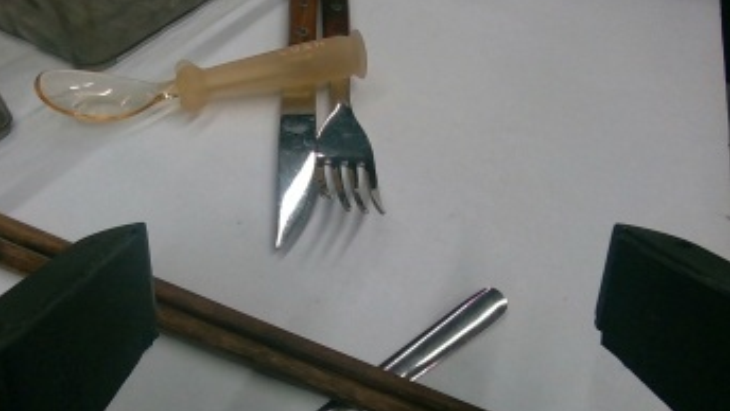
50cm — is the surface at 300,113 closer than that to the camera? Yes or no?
Yes
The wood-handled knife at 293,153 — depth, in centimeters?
It's about 17.5cm away.
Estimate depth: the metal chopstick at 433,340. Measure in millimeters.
Close to 139mm.
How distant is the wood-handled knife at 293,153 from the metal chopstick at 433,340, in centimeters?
Straight line: 8.5cm.
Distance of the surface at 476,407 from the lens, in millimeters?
About 126mm from the camera.
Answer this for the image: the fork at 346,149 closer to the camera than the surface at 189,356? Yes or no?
No
